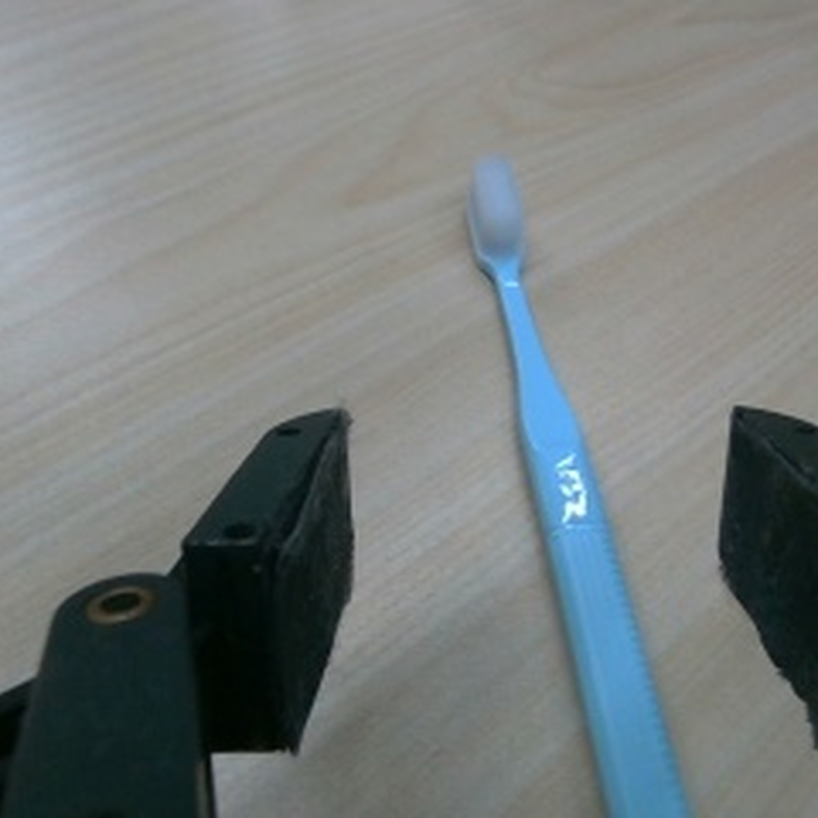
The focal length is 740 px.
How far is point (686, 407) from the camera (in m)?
0.168
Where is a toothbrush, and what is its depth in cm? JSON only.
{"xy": [628, 741], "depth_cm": 12.2}
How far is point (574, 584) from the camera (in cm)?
13.6
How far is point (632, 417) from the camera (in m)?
0.165
